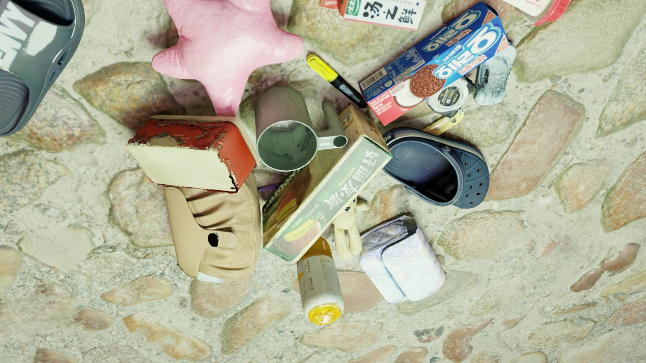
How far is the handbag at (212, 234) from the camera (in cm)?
74.7
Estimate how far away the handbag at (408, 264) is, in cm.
91.6
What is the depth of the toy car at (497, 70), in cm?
69.7
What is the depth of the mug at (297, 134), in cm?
66.0
